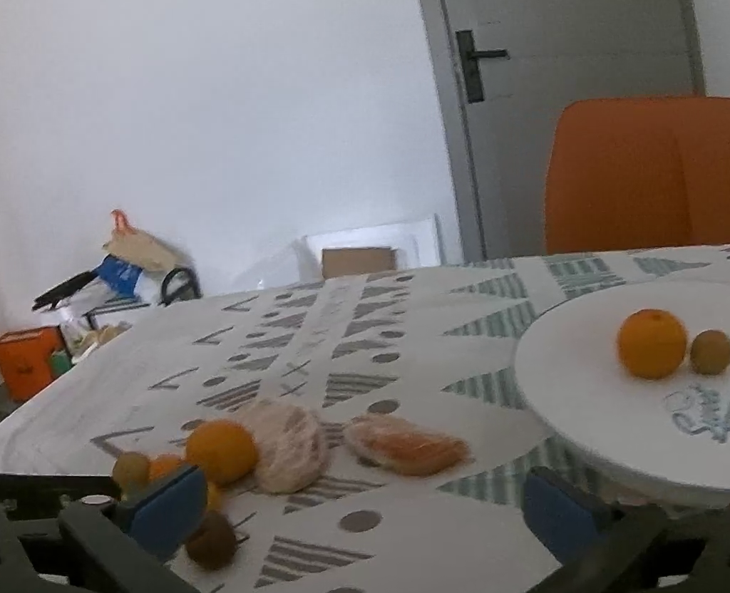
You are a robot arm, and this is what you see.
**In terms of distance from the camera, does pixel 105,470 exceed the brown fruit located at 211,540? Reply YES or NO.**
YES

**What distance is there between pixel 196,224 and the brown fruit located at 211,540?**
roughly 188cm

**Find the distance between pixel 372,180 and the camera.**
roughly 177cm

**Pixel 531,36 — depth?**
roughly 150cm

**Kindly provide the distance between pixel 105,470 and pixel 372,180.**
roughly 157cm

